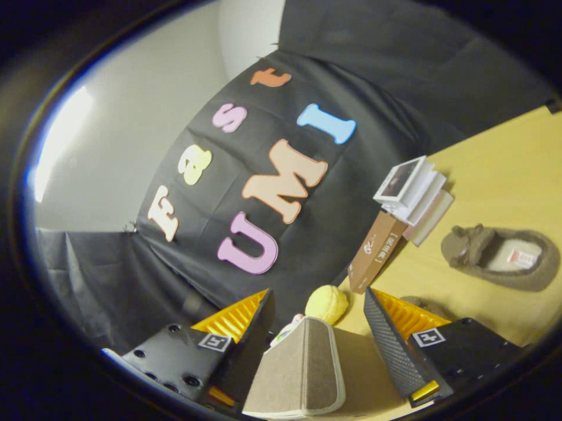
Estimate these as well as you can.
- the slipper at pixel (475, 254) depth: 0.13 m
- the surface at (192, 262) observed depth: 1.07 m
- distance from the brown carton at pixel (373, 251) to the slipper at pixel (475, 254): 0.37 m
